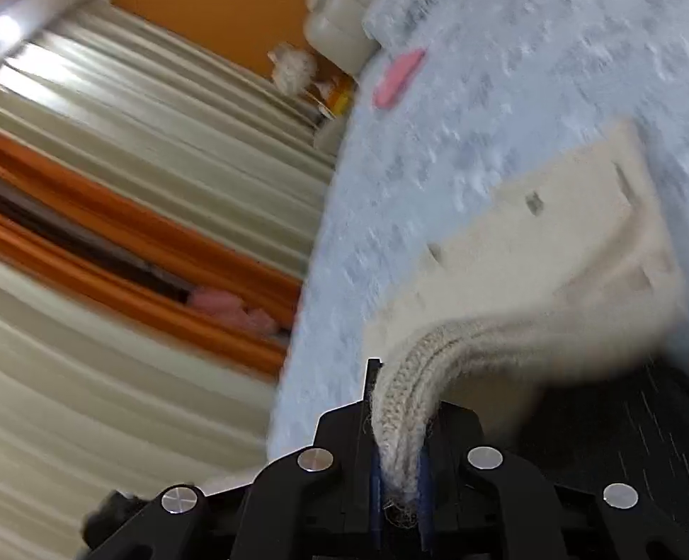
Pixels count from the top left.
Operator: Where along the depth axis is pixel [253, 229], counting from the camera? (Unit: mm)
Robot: 2034mm
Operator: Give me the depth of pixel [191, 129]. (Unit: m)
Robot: 2.125m
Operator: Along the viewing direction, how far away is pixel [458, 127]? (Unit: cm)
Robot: 77.0cm
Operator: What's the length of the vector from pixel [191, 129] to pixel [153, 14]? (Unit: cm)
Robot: 106.6cm
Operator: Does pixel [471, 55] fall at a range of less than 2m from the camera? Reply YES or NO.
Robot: YES
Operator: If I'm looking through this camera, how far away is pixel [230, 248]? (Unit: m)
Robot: 1.875m
